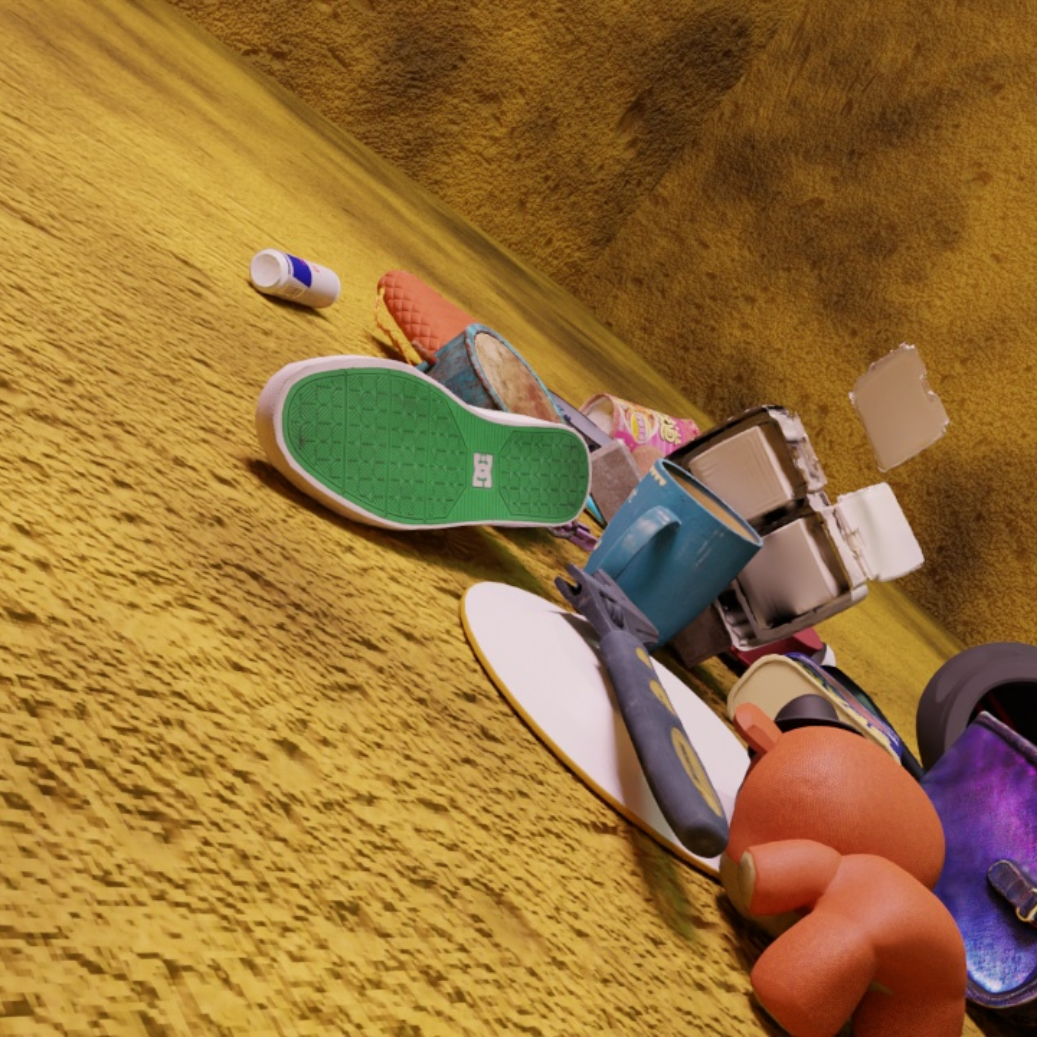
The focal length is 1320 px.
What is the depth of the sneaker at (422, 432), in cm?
71.9
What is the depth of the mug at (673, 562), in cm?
80.9
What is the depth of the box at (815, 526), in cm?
86.5
